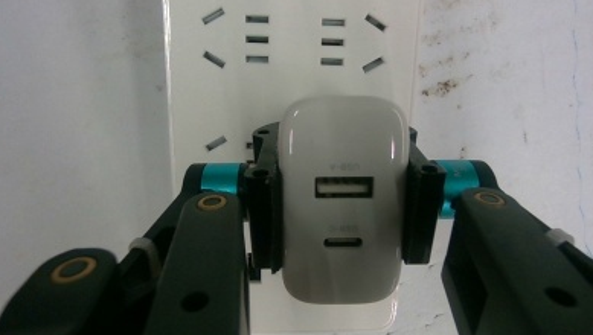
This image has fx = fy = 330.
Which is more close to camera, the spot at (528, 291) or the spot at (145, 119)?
spot at (528, 291)
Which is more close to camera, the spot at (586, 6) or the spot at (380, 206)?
spot at (380, 206)
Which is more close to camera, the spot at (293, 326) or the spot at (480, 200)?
spot at (480, 200)
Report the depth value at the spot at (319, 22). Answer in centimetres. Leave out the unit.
10.9
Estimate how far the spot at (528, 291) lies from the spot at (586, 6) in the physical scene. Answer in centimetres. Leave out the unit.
15.4
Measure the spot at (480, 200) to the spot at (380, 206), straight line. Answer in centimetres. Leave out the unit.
2.3
